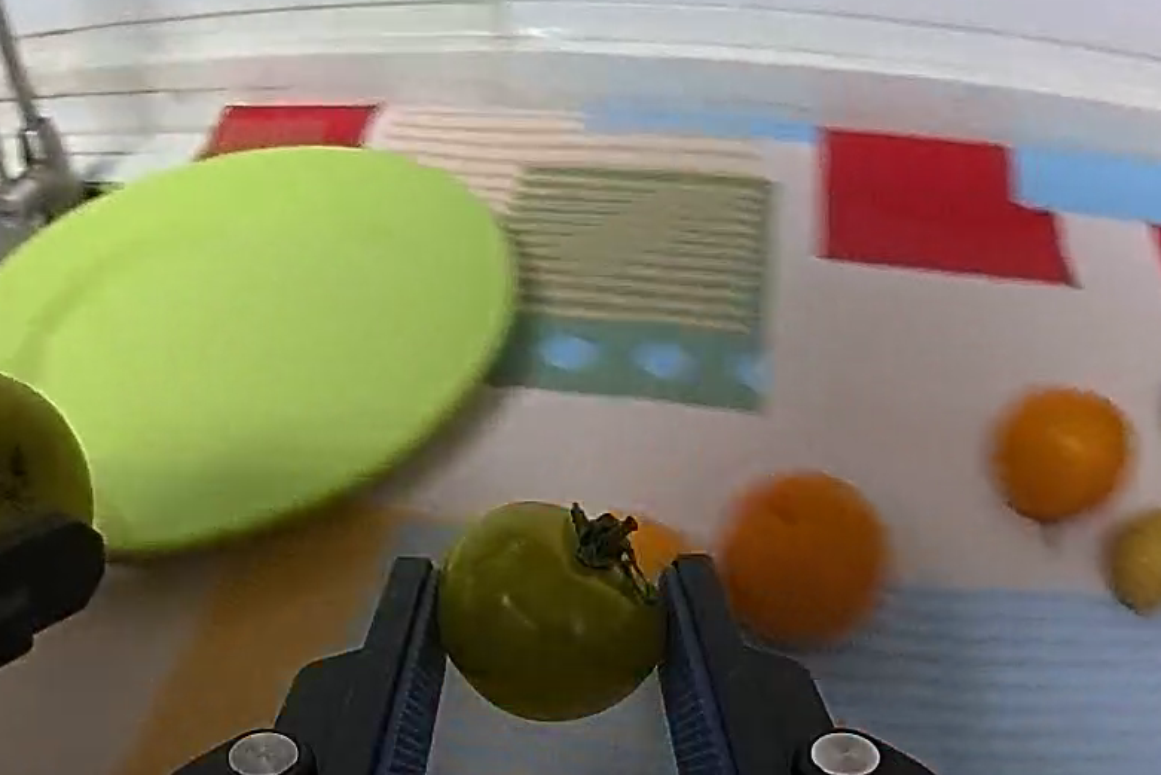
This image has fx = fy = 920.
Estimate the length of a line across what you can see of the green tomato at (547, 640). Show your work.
Actual span ~ 2.8 cm
Opposite edges: (535, 722), (569, 504)
Span in pixels = sqrt((569 - 535)**2 + (722 - 504)**2) = 221 px
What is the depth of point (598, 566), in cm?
10.7
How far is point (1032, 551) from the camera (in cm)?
22.3
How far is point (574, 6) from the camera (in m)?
0.398
